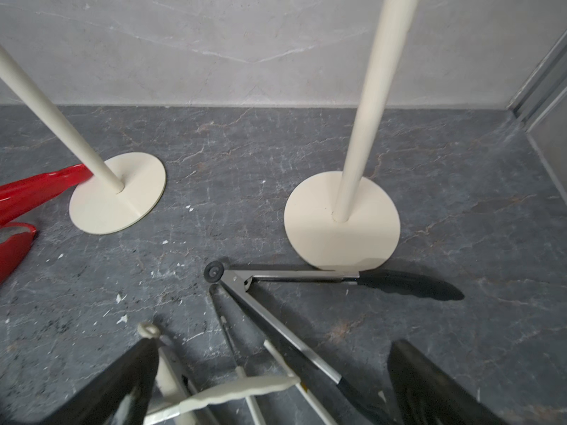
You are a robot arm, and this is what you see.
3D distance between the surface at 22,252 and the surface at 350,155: 0.41 m
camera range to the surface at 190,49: 0.38 m
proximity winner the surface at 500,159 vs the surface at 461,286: the surface at 461,286
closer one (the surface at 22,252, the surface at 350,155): the surface at 350,155
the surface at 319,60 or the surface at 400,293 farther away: the surface at 319,60
